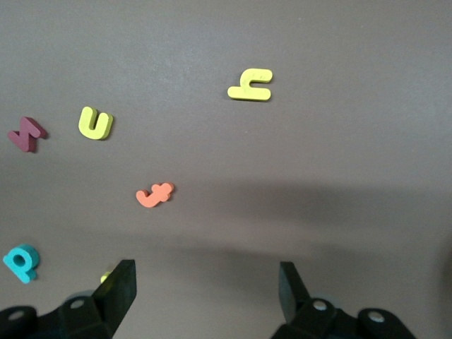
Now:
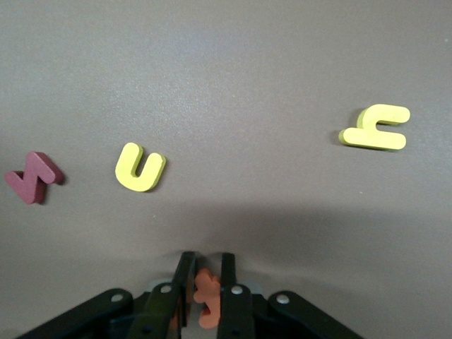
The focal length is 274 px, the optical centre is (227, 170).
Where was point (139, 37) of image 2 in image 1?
[86, 31]
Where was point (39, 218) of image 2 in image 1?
[34, 162]
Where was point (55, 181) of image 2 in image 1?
[40, 136]
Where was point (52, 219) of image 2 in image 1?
[42, 162]
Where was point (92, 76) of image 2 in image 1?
[57, 62]
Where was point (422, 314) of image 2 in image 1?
[291, 213]
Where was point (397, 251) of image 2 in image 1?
[273, 171]
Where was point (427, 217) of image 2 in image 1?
[292, 146]
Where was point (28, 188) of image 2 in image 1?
[24, 142]
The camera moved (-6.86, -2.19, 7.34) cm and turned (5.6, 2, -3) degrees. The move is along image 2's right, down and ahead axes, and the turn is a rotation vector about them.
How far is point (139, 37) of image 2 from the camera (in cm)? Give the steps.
In image 1: (86, 31)
Lens distortion: small
Corrected for the turn = (86, 31) rotated by (-5.6, -2, 3) degrees = (87, 54)
Parallax in x = 87 - 139 = -52 px
Pixels from centre = 87 - 227 = -140 px
Depth = (focal length · move right - pixels from centre · move ahead) / parallax = (274 · (-6.86) - (-140) · 7.34) / (-52) = (-1879.64 - (-1027.6)) / (-52) = -852.04 / (-52) = 16.4 cm
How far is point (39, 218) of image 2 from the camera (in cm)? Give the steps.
In image 1: (34, 162)
Lens distortion: small
Corrected for the turn = (34, 162) rotated by (-5.6, -2, 3) degrees = (19, 178)
Parallax in y = 178 - 218 = -40 px
Pixels from centre = 178 - 170 = 8 px
Depth = (focal length · move down - pixels from centre · move ahead) / parallax = (274 · (-2.19) - 8 · 7.34) / (-40) = (-600.06 - 58.72) / (-40) = -658.78 / (-40) = 16.5 cm
